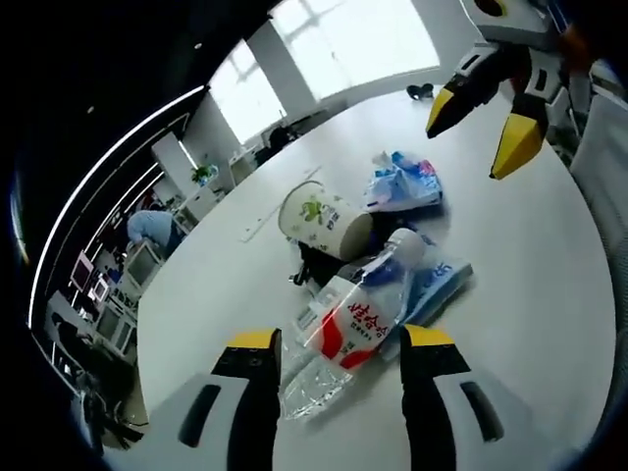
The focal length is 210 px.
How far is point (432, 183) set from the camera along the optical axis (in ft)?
0.795

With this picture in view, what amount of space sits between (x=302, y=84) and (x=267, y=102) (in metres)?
0.882

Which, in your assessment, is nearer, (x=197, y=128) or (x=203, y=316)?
(x=203, y=316)

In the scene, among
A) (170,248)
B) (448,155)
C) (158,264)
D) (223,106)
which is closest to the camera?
(448,155)

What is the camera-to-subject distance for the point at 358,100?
213.6cm

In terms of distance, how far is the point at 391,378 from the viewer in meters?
0.128

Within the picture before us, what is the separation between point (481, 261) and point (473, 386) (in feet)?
0.484

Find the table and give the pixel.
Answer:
(549, 254)

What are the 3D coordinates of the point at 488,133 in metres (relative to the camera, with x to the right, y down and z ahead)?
(0.336, -0.237, 0.317)

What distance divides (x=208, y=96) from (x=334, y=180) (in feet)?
16.052

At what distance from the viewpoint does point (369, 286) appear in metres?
0.137

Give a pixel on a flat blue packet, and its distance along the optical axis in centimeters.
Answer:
[439, 285], 14.7 centimeters

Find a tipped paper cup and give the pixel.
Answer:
(323, 218)

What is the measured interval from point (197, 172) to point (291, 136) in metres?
1.800

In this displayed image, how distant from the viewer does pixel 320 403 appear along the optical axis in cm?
13.2

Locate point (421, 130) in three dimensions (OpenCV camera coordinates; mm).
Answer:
(228, -295, 457)

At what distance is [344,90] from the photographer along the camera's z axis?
2114 millimetres

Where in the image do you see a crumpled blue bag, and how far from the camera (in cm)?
[402, 183], 21.5 cm

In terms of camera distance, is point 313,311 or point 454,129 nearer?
point 313,311

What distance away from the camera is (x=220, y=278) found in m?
0.346

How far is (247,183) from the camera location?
822 millimetres
